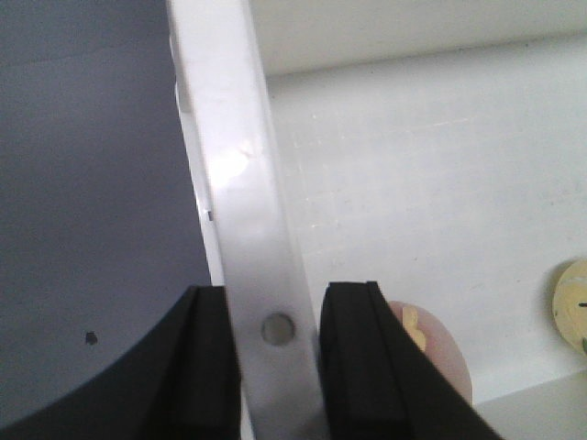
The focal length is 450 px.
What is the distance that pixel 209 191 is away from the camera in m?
0.084

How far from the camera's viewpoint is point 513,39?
1.168ft

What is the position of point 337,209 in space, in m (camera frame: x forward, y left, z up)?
(0.329, -0.039, -0.007)

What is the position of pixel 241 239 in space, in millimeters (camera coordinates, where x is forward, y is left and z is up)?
(82, 7, -7)

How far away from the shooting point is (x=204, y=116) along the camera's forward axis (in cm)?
8.3

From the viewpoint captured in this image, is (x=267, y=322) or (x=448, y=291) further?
(x=448, y=291)

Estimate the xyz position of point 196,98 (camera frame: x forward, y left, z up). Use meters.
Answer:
(0.084, 0.016, 0.019)

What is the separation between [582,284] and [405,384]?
1.048ft

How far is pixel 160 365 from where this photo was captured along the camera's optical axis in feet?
0.250

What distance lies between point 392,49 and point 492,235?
160mm

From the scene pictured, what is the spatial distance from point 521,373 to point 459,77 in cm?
23.0

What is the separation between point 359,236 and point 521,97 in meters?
0.173

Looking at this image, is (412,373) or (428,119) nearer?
(412,373)

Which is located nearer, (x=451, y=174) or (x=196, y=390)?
(x=196, y=390)

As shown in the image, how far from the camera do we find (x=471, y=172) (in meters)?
0.352

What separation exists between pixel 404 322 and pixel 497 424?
0.364 feet

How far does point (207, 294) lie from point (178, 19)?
0.186ft

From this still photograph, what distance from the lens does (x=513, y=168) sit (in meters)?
0.358

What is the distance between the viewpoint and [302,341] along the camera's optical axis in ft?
0.269

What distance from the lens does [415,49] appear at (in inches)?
13.06

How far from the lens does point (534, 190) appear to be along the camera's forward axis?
1.182ft
